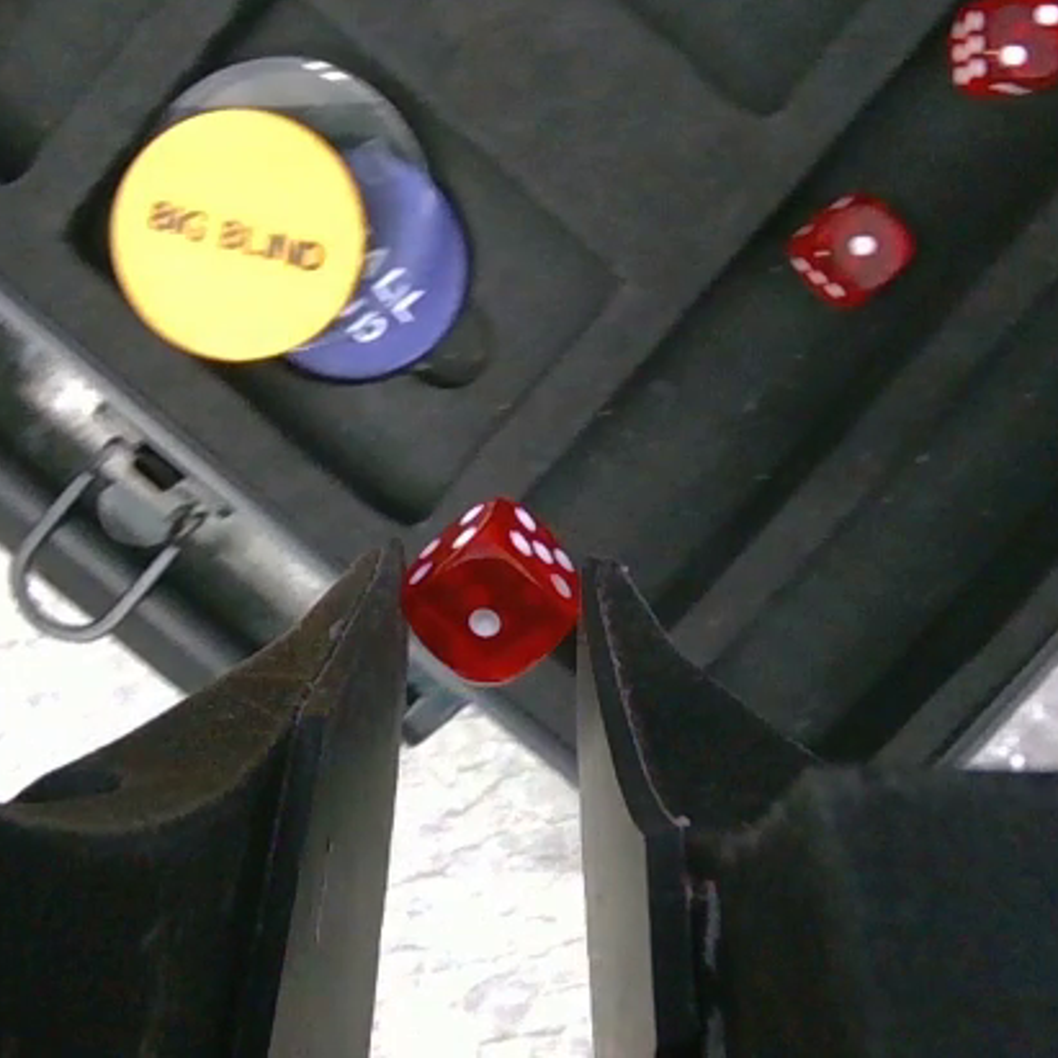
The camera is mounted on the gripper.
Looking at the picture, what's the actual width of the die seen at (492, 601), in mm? Approximately 22 millimetres.
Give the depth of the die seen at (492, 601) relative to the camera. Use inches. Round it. About 6 inches.
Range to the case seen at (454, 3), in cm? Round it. I'd estimate 21 centimetres.
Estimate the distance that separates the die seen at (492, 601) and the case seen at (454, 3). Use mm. About 126 millimetres apart.
